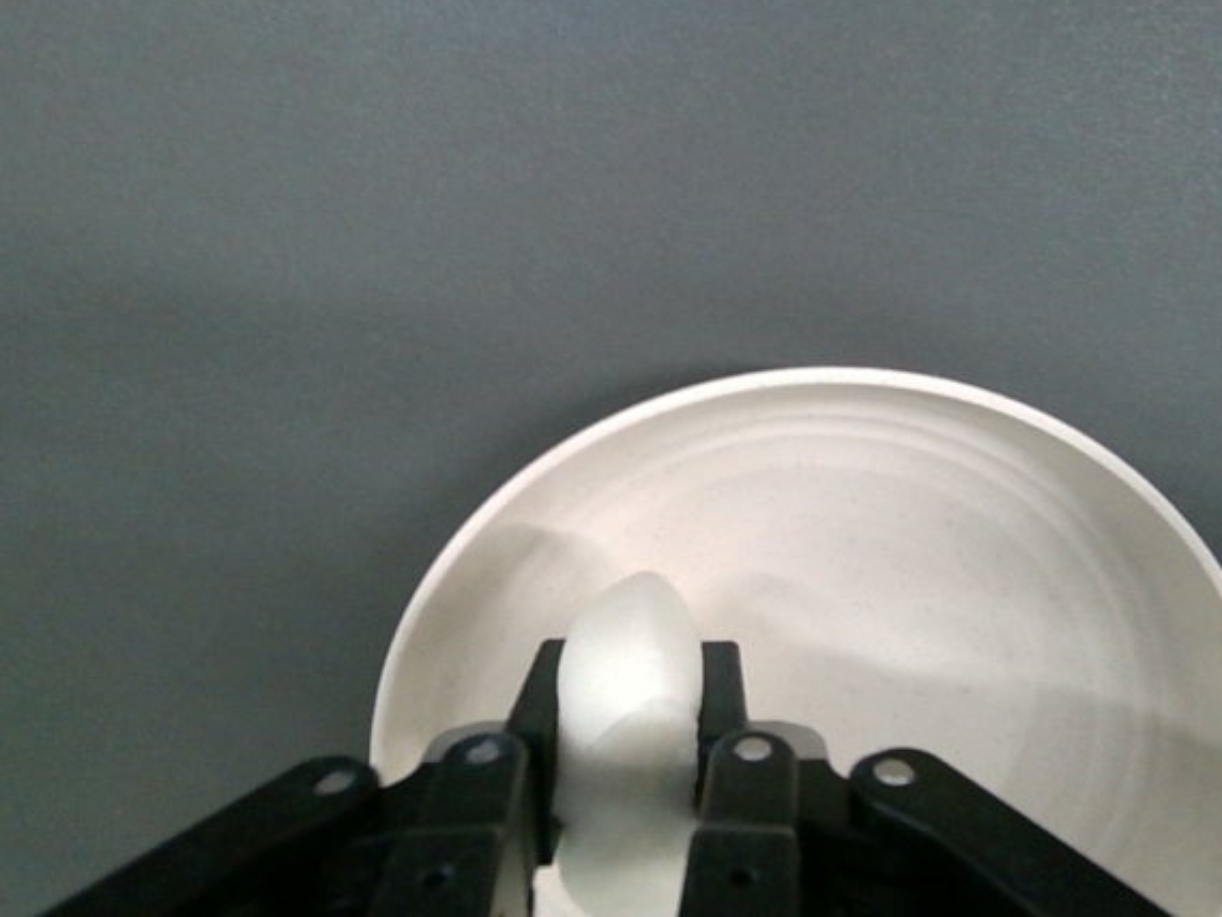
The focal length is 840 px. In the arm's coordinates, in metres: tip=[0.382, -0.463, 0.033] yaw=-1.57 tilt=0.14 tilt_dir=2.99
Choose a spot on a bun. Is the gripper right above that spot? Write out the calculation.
Bun: pixel (626, 716)
Going straight down, the gripper lands at: (641, 725)
Error right in the picture ≈ 0.001 m
Error up in the picture ≈ 0.025 m
Picture right, in the arm's axes = (cos(yaw), sin(yaw)) = (cos(-1.57), sin(-1.57)) = (0.001, -1.000)
Picture up, in the arm's axes = (-sin(yaw), cos(yaw)) = (1.000, 0.001)
Move = error right · picture right + error up · picture up = 0.001 · (0.001, -1.000) + 0.025 · (1.000, 0.001) = (0.025, -0.001) m
Target = tip + move = (0.382, -0.463) + (0.025, -0.001) = (0.407, -0.464) m
Length of the move = √(0.025² + (-0.001)²) = 0.025 m
Lined up (within 0.02 m)? 0.025 ≥ 0.02, so no
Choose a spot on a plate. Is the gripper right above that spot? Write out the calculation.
Plate: pixel (965, 552)
Going straight down, the gripper lands at: (641, 725)
Error right in the picture ≈ 0.074 m
Error up in the picture ≈ 0.020 m
Picture right, in the arm's axes = (cos(yaw), sin(yaw)) = (cos(-1.57), sin(-1.57)) = (0.001, -1.000)
Picture up, in the arm's axes = (-sin(yaw), cos(yaw)) = (1.000, 0.001)
Move = error right · picture right + error up · picture up = 0.074 · (0.001, -1.000) + 0.020 · (1.000, 0.001) = (0.020, -0.074) m
Target = tip + move = (0.382, -0.463) + (0.020, -0.074) = (0.402, -0.537) m
Length of the move = √(0.020² + (-0.074)²) = 0.077 m
Lined up (within 0.02 m)? 0.077 ≥ 0.02, so no
